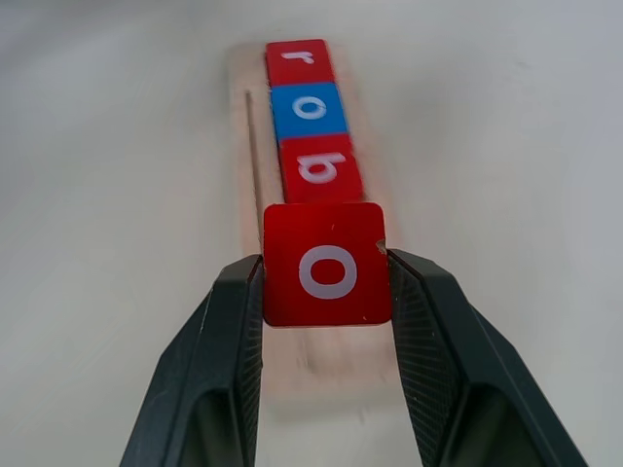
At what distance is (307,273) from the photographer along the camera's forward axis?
0.317 ft

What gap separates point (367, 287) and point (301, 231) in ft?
0.07

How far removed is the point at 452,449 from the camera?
0.210 ft

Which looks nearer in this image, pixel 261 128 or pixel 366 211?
pixel 366 211

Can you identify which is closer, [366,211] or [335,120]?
[366,211]

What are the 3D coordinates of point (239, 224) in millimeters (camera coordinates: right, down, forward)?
(-28, -4, 160)

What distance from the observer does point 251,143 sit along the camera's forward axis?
0.17 metres

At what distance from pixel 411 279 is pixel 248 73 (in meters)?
0.16

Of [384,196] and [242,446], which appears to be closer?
[242,446]

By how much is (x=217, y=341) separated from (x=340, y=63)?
176mm

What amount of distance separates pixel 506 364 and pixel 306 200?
0.323 ft

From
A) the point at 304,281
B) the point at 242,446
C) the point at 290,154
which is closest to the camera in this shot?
the point at 242,446

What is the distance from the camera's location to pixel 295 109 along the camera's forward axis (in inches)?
6.69

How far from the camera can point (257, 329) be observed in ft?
0.27

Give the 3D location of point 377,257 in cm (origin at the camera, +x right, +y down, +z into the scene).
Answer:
(1.8, 0.6, 9.7)

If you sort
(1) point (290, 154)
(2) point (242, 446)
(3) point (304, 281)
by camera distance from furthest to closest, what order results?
(1) point (290, 154) → (3) point (304, 281) → (2) point (242, 446)

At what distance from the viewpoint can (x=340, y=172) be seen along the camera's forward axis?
0.15 meters

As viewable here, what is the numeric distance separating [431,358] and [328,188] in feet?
0.30

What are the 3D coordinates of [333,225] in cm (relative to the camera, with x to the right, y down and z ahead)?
(0.7, -0.2, 10.0)

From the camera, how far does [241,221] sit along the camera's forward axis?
0.16 metres

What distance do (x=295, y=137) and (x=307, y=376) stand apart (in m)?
0.10

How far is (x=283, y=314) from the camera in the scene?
0.09m

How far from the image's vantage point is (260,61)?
20.4 centimetres
